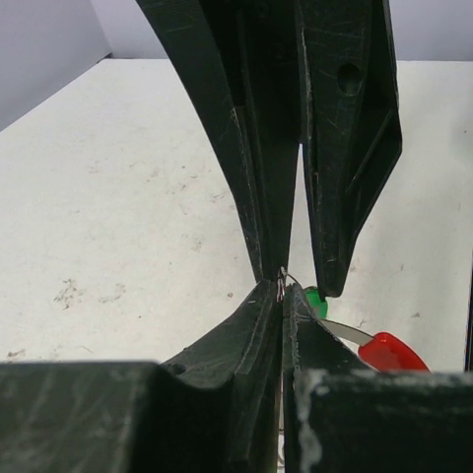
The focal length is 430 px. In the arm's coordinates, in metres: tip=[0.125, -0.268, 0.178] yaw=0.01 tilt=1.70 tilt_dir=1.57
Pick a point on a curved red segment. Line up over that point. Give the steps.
Curved red segment: at (386, 354)
Where the gripper would land: (319, 465)
Error right in the image ≈ 0.037 m
Error up in the image ≈ -0.003 m
Image right, in the arm's axes = (cos(yaw), sin(yaw)) = (cos(0.01), sin(0.01)) = (1.000, 0.010)
Image up, in the arm's axes = (-sin(yaw), cos(yaw)) = (-0.010, 1.000)
Move = error right × image right + error up × image up = 0.037 × (1.000, 0.010) + (-0.003) × (-0.010, 1.000) = (0.037, -0.003) m
Goal = tip + move = (0.125, -0.268) + (0.037, -0.003) = (0.162, -0.271) m
Length of the move = √(0.037² + (-0.003)²) = 0.037 m
Lined up to begin with (within 0.02 m)? 0.037 ≥ 0.02, so no
